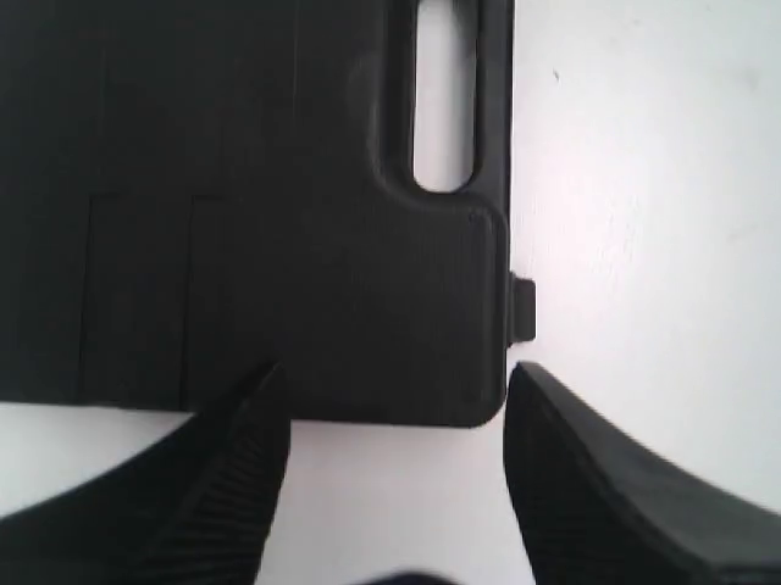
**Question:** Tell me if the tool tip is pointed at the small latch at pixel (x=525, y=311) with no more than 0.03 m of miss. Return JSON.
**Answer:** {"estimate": false}

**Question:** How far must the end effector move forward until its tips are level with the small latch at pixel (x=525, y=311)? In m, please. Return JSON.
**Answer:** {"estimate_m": 0.126}

